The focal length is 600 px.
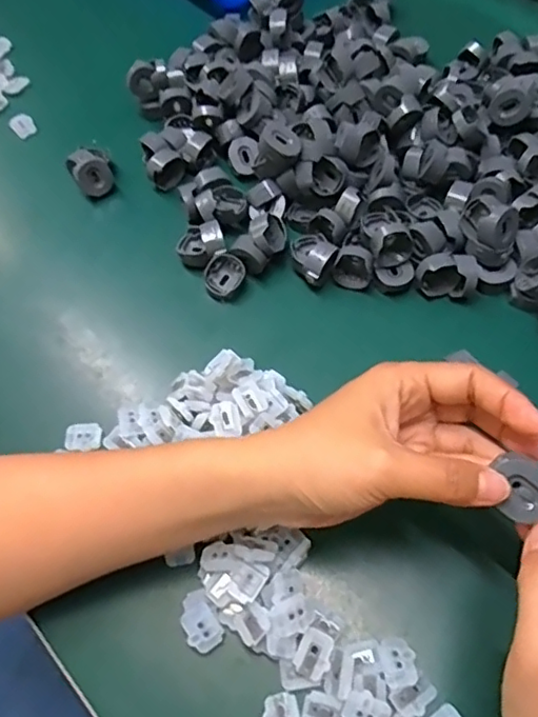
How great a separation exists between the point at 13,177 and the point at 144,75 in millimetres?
133

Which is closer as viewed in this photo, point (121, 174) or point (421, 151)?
point (421, 151)

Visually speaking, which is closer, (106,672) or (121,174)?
(106,672)

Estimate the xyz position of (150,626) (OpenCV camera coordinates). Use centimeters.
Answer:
(-6.3, 14.1, 31.8)

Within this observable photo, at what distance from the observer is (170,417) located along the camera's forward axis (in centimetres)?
35.7

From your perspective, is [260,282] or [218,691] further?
[260,282]

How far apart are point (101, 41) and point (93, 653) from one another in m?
0.585

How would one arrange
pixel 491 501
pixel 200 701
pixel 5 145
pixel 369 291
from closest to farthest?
pixel 491 501
pixel 200 701
pixel 369 291
pixel 5 145

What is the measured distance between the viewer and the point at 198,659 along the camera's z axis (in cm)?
31.0

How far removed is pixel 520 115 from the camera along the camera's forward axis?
1.401 ft

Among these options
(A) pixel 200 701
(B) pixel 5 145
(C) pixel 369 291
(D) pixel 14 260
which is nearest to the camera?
(A) pixel 200 701

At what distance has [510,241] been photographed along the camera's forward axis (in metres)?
0.381

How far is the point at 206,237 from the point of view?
16.01 inches

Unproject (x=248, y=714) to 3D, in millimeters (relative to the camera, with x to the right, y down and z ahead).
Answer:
(-10, 174, 296)

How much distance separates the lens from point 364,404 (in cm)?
26.9

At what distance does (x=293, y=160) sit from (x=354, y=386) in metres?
0.204

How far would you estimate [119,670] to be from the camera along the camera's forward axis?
31.1 centimetres

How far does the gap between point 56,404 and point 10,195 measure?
18.7 cm

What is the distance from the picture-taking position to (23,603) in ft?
0.994

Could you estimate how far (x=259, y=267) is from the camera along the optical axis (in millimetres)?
409

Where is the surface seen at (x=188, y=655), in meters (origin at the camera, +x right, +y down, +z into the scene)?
(-0.041, 0.153, 0.311)

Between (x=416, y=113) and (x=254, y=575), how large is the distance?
1.096ft

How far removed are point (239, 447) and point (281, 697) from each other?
0.127m
